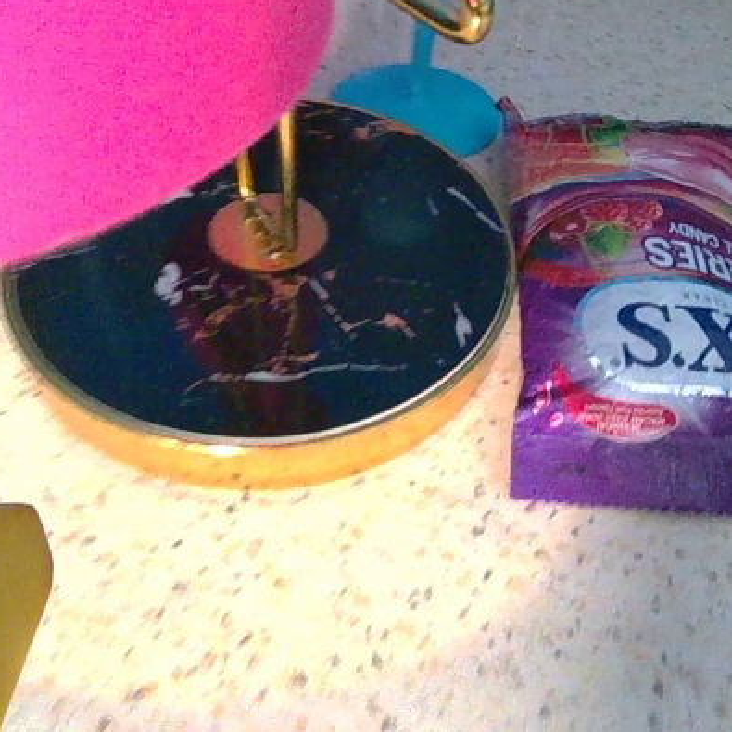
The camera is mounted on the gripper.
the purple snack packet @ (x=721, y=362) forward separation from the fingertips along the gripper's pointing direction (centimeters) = 9.7
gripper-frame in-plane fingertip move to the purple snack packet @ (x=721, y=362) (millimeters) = right by 85 / down by 33
